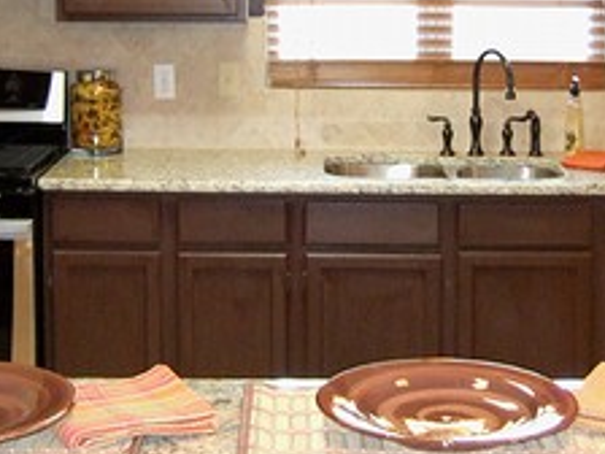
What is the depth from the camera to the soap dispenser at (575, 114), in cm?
467.2
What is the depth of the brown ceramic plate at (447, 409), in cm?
190.4
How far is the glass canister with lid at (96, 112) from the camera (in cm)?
471.5
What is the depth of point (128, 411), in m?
1.892
